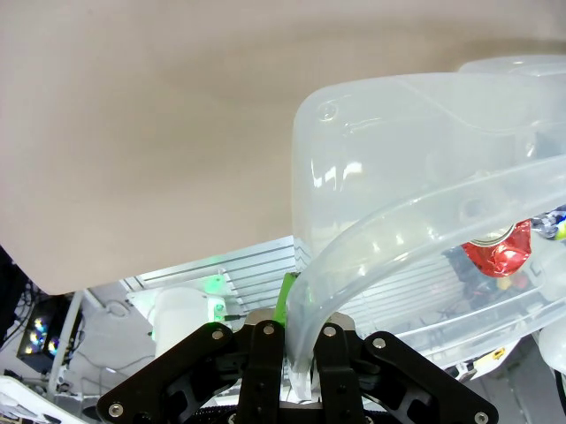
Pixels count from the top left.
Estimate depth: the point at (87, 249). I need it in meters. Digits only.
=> 0.395
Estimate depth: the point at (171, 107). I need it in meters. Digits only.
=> 0.295
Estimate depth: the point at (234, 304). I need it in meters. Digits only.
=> 0.718
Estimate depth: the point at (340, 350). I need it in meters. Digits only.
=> 0.100
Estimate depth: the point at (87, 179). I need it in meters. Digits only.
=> 0.330
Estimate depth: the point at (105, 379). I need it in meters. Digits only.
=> 2.359
